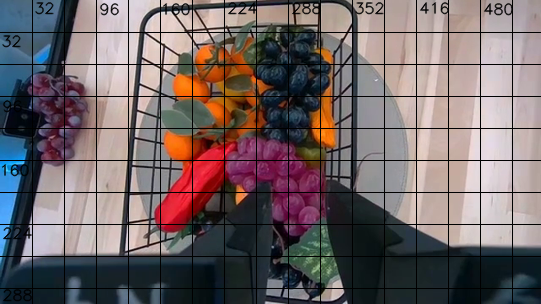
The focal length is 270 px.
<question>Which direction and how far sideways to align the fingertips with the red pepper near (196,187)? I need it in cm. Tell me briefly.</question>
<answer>Best guess: 9.1 cm left.</answer>
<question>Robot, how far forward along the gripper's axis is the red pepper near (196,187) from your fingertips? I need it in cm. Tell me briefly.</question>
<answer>Looks like 16.6 cm.</answer>
